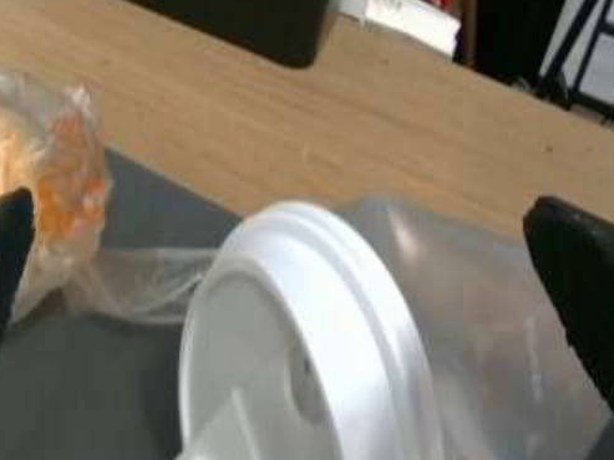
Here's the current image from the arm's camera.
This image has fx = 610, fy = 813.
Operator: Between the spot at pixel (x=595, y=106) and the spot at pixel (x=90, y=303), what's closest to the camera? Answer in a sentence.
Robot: That would be the spot at pixel (x=90, y=303).
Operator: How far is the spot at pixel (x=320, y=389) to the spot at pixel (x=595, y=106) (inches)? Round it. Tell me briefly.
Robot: Straight line: 100 inches.
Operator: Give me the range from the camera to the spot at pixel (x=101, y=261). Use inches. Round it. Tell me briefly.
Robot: Around 10 inches.
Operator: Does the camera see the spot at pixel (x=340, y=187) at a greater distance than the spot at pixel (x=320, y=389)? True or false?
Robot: True.
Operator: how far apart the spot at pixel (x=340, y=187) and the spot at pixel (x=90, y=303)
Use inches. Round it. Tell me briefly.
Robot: Somewhere around 6 inches.
